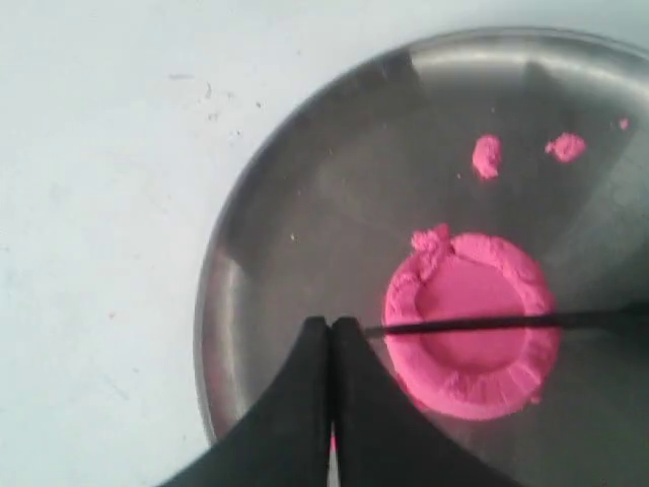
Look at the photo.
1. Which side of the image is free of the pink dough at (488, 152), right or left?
Left
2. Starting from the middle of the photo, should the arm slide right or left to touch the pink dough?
Right
